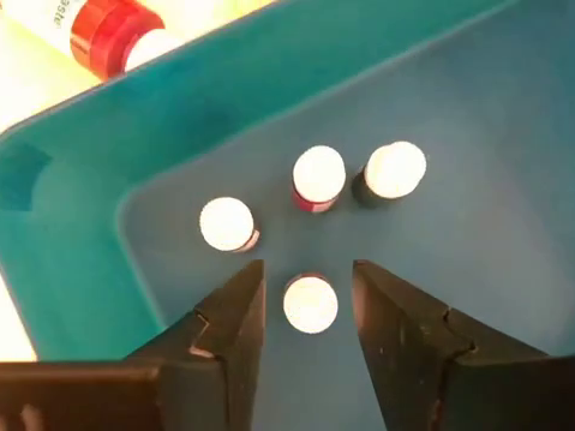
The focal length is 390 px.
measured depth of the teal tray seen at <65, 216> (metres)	0.132
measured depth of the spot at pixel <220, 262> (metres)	0.163
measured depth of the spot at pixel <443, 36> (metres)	0.173
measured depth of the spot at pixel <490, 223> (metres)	0.166
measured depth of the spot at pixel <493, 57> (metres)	0.173
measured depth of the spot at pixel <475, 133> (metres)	0.170
